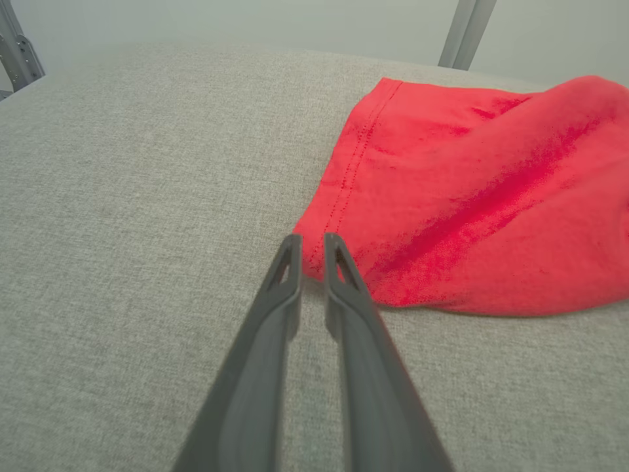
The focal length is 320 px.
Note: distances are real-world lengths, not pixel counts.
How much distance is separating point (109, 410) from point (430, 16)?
75.1 centimetres

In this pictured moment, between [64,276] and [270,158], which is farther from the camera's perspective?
[270,158]

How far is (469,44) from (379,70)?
44.4cm

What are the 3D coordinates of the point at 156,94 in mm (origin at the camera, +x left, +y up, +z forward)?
(134, 120, 261)

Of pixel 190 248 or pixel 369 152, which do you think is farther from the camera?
pixel 369 152

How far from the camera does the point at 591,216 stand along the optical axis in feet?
0.534

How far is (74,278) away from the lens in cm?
14.8

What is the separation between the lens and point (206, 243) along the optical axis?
0.165 meters

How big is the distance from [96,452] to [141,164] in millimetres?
155

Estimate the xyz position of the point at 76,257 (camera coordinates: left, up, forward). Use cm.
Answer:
(11.9, -1.1, 15.5)

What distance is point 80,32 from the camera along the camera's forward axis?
0.668m

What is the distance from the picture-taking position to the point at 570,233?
0.161 m

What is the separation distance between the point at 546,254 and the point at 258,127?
193 millimetres

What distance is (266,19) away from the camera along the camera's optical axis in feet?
2.057

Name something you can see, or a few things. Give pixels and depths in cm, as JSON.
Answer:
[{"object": "red hem", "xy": [506, 196], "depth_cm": 17.9}]

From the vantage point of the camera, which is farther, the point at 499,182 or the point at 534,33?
the point at 534,33

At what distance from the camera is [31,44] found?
0.693m

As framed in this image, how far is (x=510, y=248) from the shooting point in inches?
6.31
